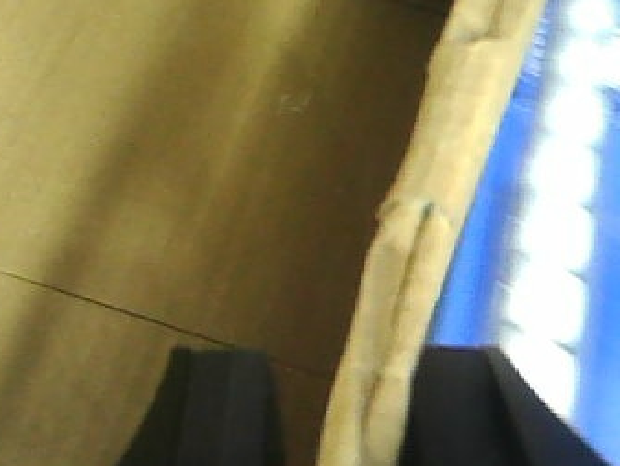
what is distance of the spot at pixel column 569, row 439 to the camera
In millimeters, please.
99 millimeters
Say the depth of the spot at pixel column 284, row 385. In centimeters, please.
29.3 centimeters
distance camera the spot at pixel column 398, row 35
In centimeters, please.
34.8 centimeters
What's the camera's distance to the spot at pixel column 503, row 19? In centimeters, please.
13.9 centimeters
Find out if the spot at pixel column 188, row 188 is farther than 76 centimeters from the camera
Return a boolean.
False
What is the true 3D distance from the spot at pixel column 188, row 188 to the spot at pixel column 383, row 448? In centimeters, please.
21.2 centimeters
